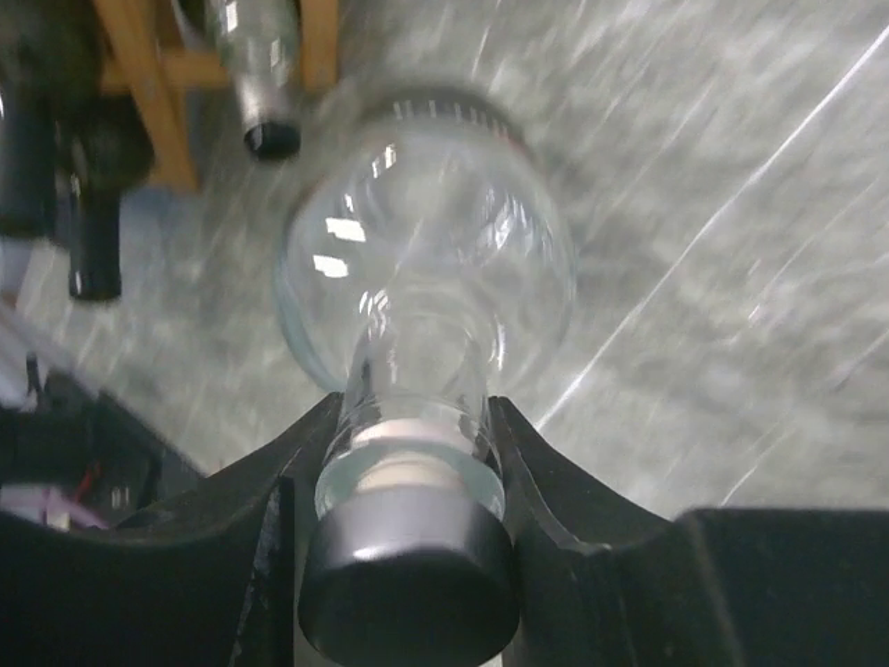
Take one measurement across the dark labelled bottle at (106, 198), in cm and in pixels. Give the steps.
Real size ≈ 12.9 cm
Opposite edges: (105, 98), (108, 301)
Size in pixels = sqrt((108 - 105)^2 + (301 - 98)^2) = 203 px
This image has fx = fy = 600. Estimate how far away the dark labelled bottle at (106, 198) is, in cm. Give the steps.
Distance from the camera = focal length * real size / size in pixels = 600 * 12.9 / 203 = 38.1 cm
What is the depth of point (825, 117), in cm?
22.9
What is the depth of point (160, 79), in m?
0.359
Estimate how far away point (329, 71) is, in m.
0.382
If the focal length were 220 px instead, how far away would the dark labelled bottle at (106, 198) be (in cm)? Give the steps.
Distance from the camera = focal length * real size / size in pixels = 220 * 12.9 / 203 = 14.0 cm
